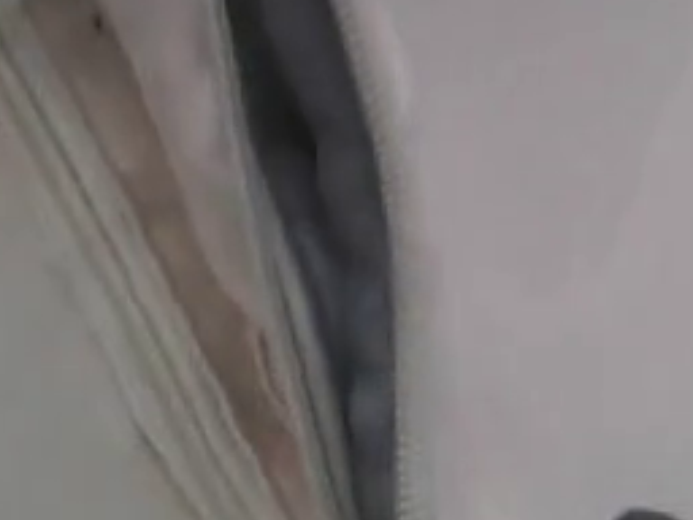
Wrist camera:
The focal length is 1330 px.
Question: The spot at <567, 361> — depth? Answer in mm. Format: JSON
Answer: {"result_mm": 271}

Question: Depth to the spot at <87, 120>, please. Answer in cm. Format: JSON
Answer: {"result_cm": 17.2}

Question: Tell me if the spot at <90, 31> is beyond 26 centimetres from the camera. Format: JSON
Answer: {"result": false}

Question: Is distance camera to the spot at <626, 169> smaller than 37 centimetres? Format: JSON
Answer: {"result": true}

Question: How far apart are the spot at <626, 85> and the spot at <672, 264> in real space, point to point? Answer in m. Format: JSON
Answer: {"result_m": 0.038}

